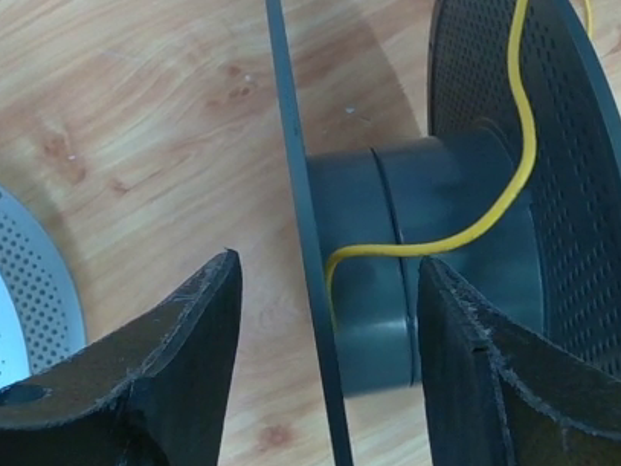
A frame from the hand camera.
Operator: please estimate depth for the spot at (276, 358)
Report lengths in m.
Robot: Estimated at 0.323 m.
Operator: As seen in the photo, which lies farther from the camera: the spot at (455, 12) or the spot at (322, 410)?
Robot: The spot at (322, 410).
Operator: Please report the distance between the lens and the spot at (464, 213). Report lengths in m.
Robot: The depth is 0.177 m.
Operator: Can you tell how far the spot at (604, 194) is from the camera, in m?
Robot: Looks like 0.139 m.
